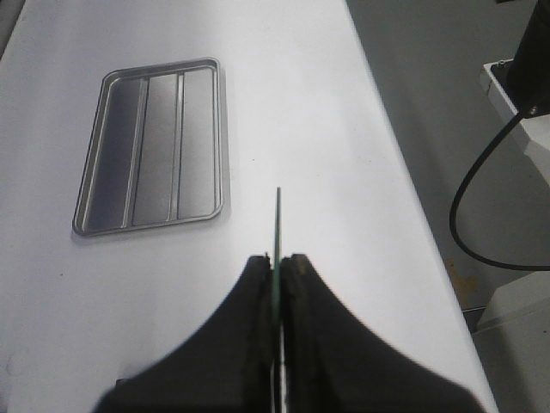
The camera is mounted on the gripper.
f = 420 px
Question: Which lies at a shorter distance from the camera: the spot at pixel (164, 178) or the spot at pixel (58, 104)?
Answer: the spot at pixel (164, 178)

Question: Which lies at a shorter distance from the camera: the spot at pixel (323, 293) or the spot at pixel (17, 363)?
Answer: the spot at pixel (323, 293)

Question: Which lies at a shorter distance from the camera: the spot at pixel (182, 90) or the spot at pixel (117, 296)?
Answer: the spot at pixel (117, 296)

